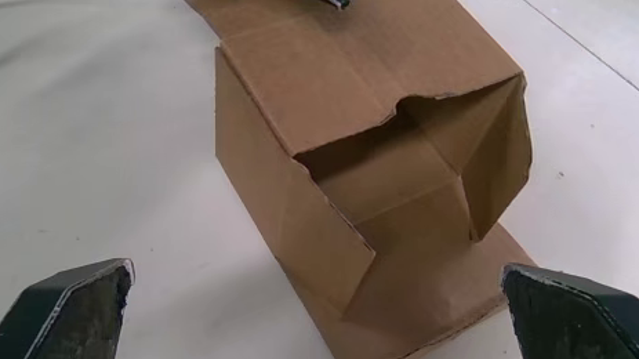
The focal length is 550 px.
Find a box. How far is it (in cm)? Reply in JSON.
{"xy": [413, 174], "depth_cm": 25.4}
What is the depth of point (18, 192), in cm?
24.2
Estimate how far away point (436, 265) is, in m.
0.229
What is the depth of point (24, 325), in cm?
7.0
